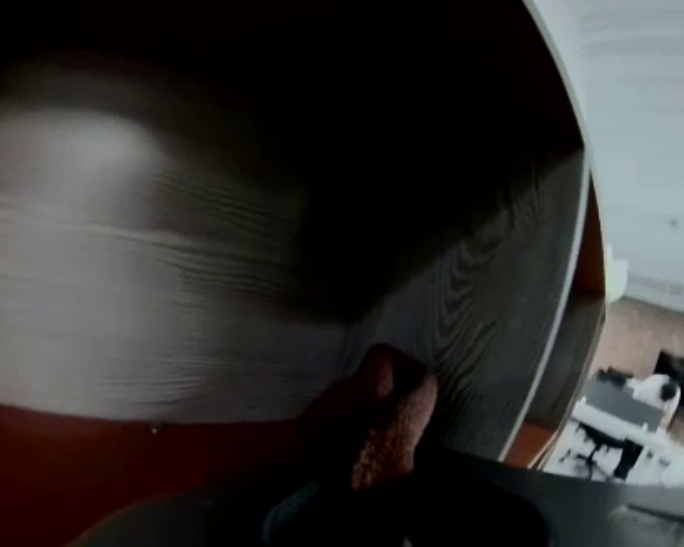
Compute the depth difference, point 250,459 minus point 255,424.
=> -1.5 inches
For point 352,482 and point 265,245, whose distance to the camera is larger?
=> point 265,245
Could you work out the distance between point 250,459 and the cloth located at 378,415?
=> 3.7 inches
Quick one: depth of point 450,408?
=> 4.2 inches
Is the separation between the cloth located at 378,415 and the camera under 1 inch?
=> no
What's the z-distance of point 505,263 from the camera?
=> 4.0 inches
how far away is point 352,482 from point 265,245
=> 5.2 inches
